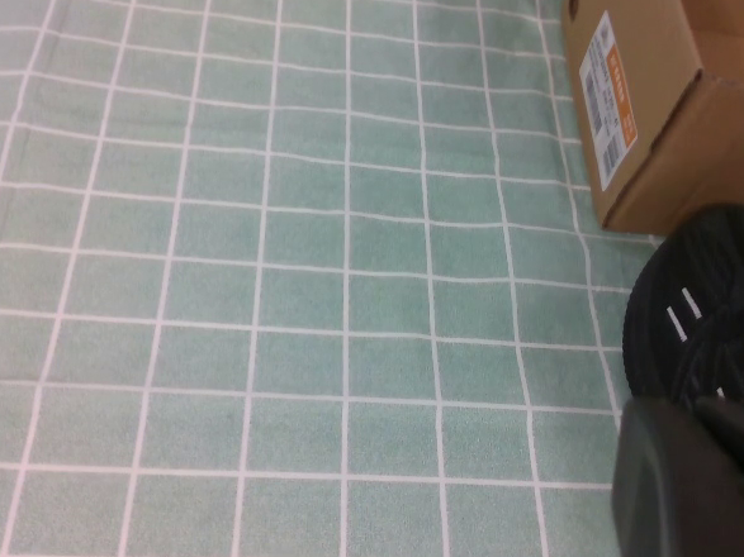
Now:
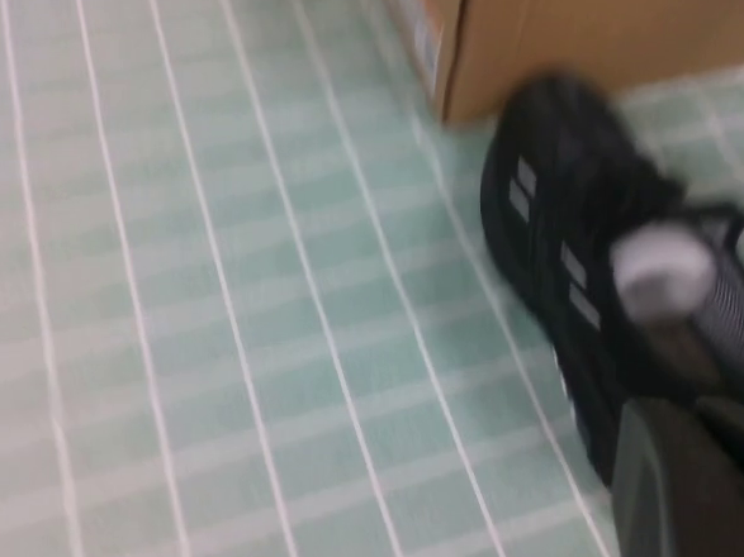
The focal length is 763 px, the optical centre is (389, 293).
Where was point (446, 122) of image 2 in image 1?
[609, 220]
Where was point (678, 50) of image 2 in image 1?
out of view
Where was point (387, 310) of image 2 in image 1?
[505, 391]
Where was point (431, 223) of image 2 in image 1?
[570, 315]
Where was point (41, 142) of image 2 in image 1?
[211, 130]
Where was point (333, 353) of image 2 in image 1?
[441, 419]
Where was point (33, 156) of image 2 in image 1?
[200, 141]
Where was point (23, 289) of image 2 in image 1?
[157, 265]
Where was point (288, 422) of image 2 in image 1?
[378, 476]
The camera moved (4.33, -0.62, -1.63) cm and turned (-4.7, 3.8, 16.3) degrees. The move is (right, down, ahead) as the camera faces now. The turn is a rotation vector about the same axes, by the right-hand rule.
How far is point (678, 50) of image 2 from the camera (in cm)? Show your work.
In image 1: out of view, so can't triangulate
Estimated depth: about 49.3 cm
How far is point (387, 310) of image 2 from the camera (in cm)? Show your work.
In image 1: (505, 391)
Lens distortion: small
Corrected for the turn = (505, 391) rotated by (4.7, -3.8, -16.3) degrees = (467, 299)
Shift in x = 467 - 387 = 80 px
Pixels from centre = 467 - 389 = 78 px
Depth = (focal length * move right - pixels from centre * move ahead) / shift = (763 * 4.33 - 78 * (-1.63)) / 80 = (3303.79 - (-127.14)) / 80 = 3430.93 / 80 = 42.9 cm
